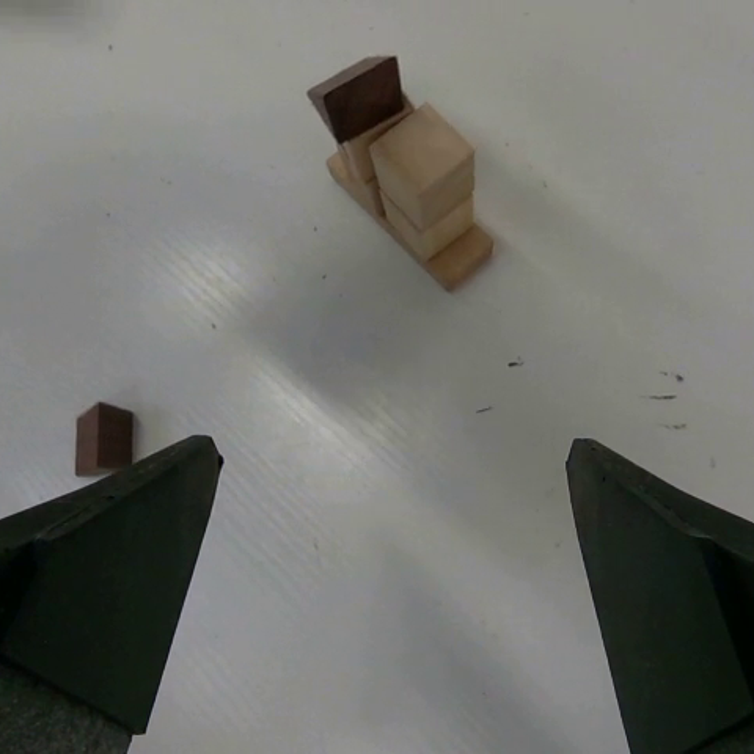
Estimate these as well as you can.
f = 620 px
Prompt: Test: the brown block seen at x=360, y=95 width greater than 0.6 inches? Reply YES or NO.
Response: YES

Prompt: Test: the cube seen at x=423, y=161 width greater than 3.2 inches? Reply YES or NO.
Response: NO

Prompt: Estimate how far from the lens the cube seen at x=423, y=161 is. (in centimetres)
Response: Estimated at 23.4 centimetres.

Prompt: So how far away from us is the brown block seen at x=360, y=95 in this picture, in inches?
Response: 8.7 inches or so.

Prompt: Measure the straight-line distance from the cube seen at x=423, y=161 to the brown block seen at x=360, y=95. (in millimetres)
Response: I get 33 millimetres.

